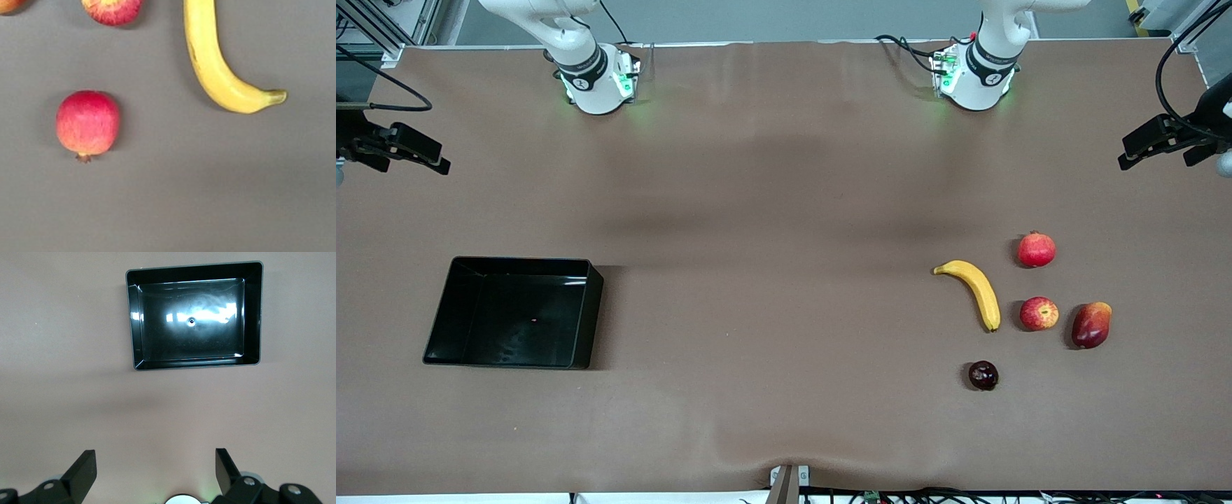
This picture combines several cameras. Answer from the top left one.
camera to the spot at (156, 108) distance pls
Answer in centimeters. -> Approximately 62.3 centimeters
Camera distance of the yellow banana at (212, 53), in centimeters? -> Approximately 57.1 centimeters
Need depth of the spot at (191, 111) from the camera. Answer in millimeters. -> Approximately 625 millimeters
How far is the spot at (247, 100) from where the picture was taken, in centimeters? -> Approximately 58.8 centimeters
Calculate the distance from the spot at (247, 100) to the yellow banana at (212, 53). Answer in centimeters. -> Approximately 7.2 centimeters
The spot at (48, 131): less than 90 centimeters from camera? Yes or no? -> Yes
